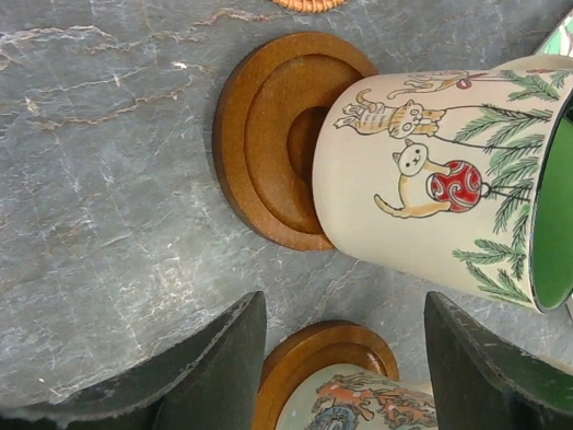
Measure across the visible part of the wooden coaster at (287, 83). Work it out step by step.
Real size ≈ 10.0 cm
Opposite edges: (260, 233), (311, 33)
Size in the image = √((311 - 260)² + (233 - 33)²) = 206 px
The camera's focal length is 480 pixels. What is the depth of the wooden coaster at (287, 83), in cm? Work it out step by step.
Depth = focal length · real size / size in the image = 480 · 10.0 / 206 = 23.3 cm
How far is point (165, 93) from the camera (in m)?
0.201
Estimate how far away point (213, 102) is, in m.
0.215
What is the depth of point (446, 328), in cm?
11.2
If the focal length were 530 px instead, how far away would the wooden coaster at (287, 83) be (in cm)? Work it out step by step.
Depth = focal length · real size / size in the image = 530 · 10.0 / 206 = 25.7 cm
